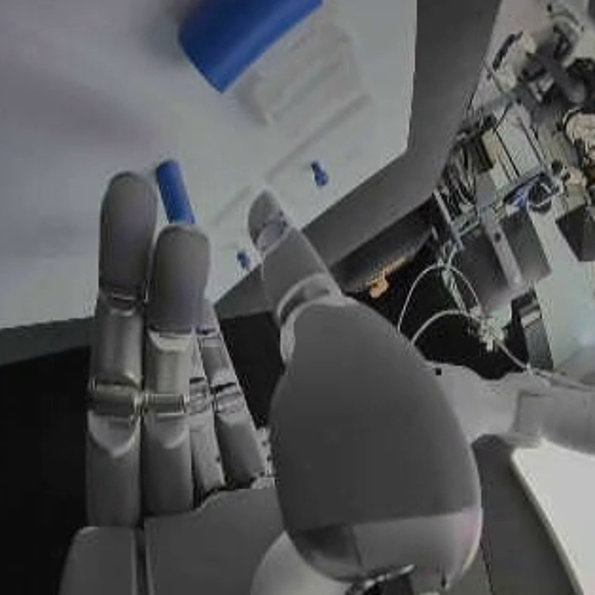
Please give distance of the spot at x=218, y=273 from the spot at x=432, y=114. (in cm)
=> 33.7 cm or so.
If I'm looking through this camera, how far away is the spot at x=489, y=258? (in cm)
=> Depth: 114.1 cm.
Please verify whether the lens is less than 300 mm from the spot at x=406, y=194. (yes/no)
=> No.
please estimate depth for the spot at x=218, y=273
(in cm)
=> About 35.4 cm.
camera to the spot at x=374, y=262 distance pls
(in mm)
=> Somewhere near 1516 mm.
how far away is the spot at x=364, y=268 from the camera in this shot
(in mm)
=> It's about 1529 mm away.
